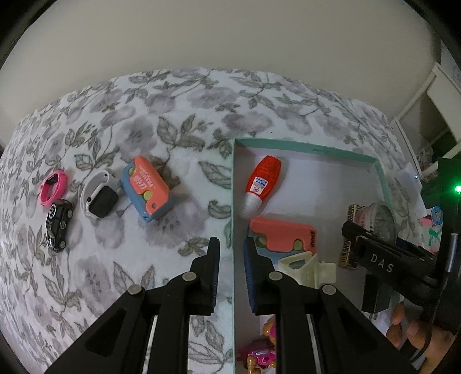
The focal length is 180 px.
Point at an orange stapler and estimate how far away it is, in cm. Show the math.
Position in the image: (283, 234)
Edges: (280, 252), (285, 220)
Size in pixels = √((285 - 280)² + (252 - 220)²) = 32 px
Physical size ≈ 3.1 cm
Distance from the camera = focal length · physical size / size in pixels = 180 · 3.1 / 32 = 17.4 cm
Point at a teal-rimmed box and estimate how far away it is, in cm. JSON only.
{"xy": [311, 146], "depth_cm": 19.5}
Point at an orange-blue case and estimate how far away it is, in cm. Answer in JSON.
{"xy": [145, 188], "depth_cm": 16.7}
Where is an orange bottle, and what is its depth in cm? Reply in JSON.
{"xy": [263, 184], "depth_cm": 17.6}
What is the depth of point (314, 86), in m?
0.29
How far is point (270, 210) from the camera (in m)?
0.19
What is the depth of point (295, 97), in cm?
26.7
